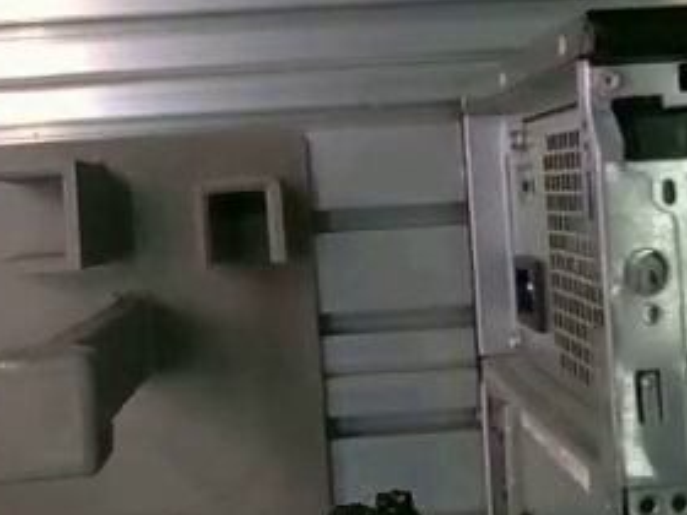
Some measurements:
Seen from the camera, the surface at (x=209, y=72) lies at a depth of 371mm.
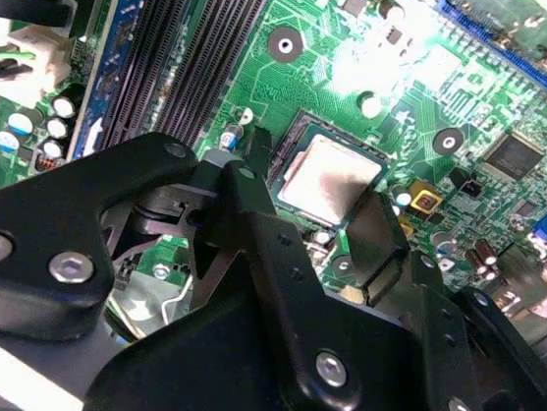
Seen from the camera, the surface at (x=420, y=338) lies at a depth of 83mm.
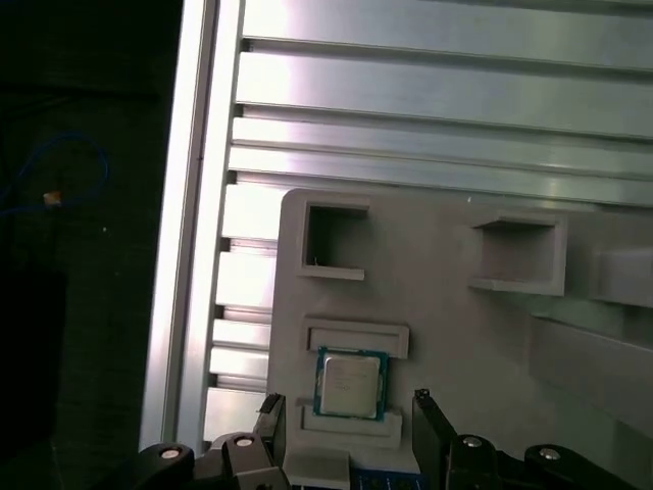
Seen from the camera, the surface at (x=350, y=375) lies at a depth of 212mm.
